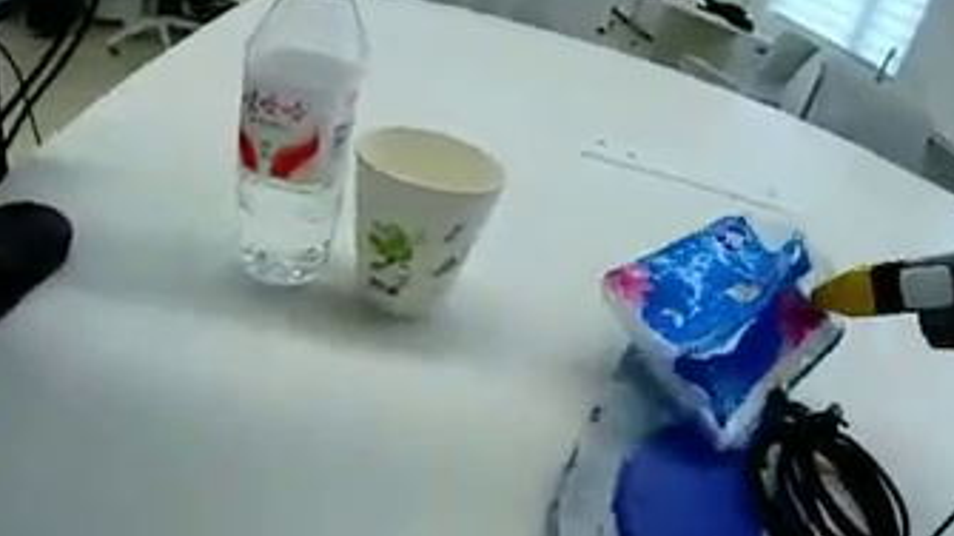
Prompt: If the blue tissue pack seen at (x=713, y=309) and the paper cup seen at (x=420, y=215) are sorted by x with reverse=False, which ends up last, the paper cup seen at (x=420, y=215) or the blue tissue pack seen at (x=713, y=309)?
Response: The blue tissue pack.

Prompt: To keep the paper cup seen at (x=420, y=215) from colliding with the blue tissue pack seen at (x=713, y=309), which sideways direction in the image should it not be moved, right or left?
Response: Right.

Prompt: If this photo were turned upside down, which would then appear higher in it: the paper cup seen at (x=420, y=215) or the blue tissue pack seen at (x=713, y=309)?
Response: The blue tissue pack.

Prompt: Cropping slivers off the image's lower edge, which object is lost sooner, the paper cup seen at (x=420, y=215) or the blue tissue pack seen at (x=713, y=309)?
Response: The blue tissue pack.

